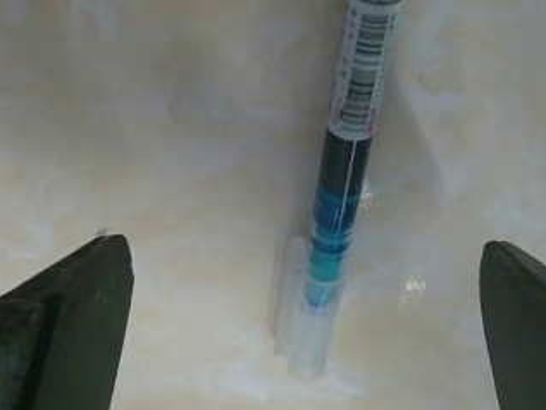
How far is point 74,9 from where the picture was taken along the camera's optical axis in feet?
0.477

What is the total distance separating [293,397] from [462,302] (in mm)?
66

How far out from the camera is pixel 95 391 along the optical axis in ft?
0.426

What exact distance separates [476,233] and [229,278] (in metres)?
0.063

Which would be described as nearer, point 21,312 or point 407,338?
point 21,312

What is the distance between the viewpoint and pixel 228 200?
17.6 cm

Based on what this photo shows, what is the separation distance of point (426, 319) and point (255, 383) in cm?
5.9

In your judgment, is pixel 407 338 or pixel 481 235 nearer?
pixel 481 235

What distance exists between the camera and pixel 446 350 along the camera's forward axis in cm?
20.4

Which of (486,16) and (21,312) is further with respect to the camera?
(486,16)

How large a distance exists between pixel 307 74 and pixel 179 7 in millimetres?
28

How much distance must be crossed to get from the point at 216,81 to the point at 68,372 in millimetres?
66

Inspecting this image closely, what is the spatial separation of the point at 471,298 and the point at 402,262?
2.2 cm

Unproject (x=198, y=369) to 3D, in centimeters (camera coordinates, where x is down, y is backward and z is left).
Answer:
(4.9, -22.5, 2.2)

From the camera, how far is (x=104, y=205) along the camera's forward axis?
182 mm

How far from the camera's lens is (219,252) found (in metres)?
0.188

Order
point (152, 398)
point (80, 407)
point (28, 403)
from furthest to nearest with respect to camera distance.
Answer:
point (152, 398) > point (80, 407) > point (28, 403)

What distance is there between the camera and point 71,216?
0.186m

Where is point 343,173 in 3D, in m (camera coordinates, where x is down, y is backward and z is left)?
(-0.007, -0.153, -0.015)

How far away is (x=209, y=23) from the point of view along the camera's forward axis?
5.64 inches

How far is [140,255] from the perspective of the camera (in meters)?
0.193

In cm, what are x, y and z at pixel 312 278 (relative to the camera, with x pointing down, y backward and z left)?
(1.7, -17.8, -0.9)

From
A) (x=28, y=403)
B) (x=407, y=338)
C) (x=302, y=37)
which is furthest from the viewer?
(x=407, y=338)
